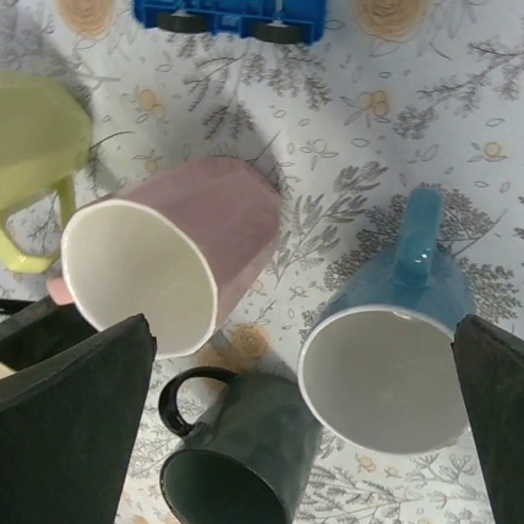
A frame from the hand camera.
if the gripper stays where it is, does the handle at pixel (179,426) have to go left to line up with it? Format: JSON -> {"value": false}
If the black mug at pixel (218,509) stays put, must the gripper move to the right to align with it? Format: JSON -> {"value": false}
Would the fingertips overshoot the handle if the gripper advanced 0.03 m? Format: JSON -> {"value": false}
